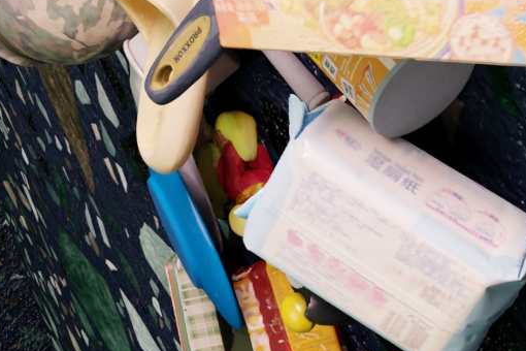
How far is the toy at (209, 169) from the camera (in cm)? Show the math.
Endpoints: (201, 127), (225, 219)
True span ≈ 9.8 cm
Span in the image = √((225 - 201)² + (219 - 127)²) = 95 px
Focal length ≈ 950 px
Depth = focal length × true span / span in the image = 950 × 9.8 / 95 = 98.0 cm
